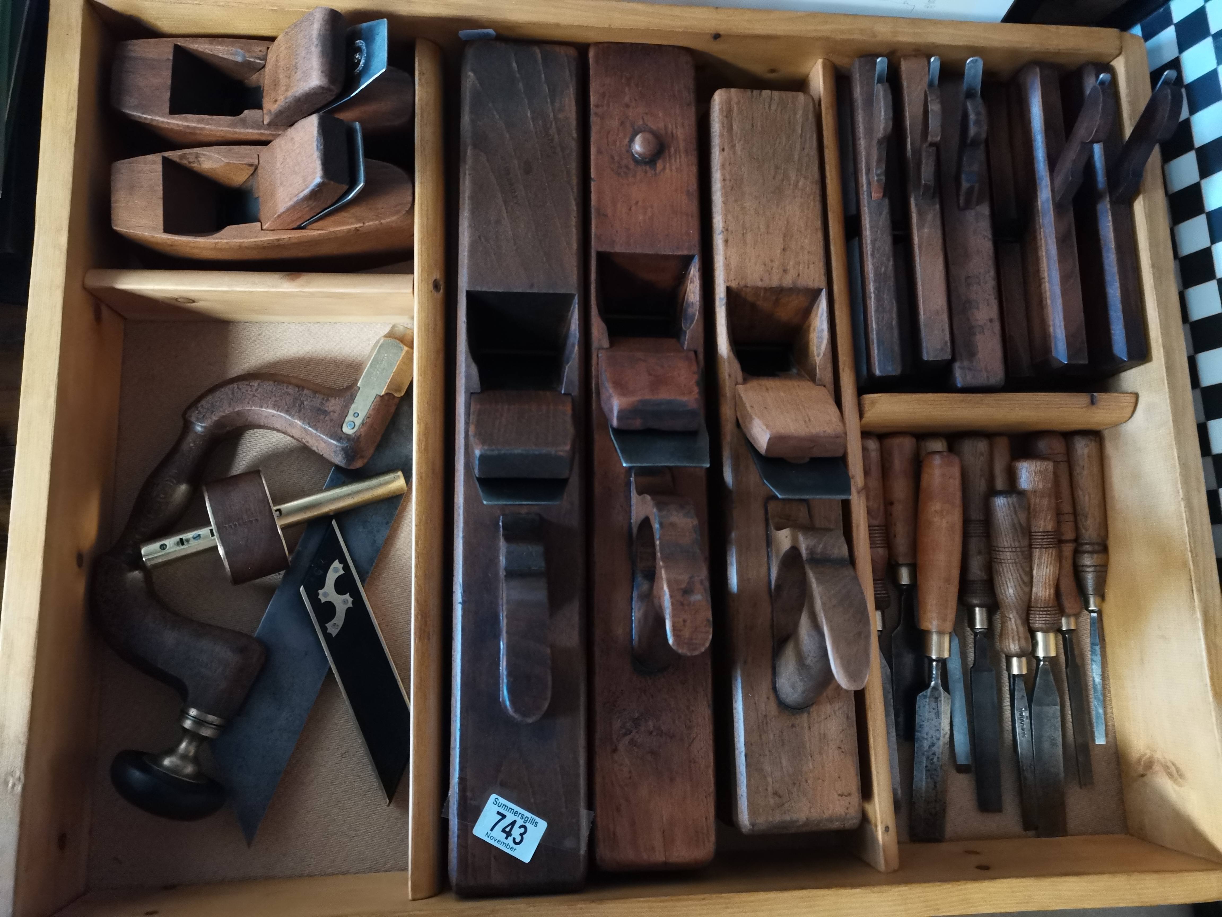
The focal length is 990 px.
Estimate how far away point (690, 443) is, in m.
0.558
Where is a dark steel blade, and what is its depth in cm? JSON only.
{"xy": [300, 641], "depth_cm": 67.7}
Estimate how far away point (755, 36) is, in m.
0.679
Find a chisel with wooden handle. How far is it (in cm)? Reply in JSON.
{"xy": [937, 636], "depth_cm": 68.6}
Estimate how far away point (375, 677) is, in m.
0.675
